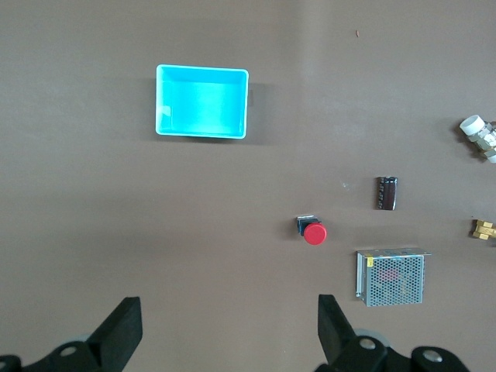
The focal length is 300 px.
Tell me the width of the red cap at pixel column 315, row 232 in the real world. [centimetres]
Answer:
4
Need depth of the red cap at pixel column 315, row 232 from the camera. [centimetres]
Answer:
51
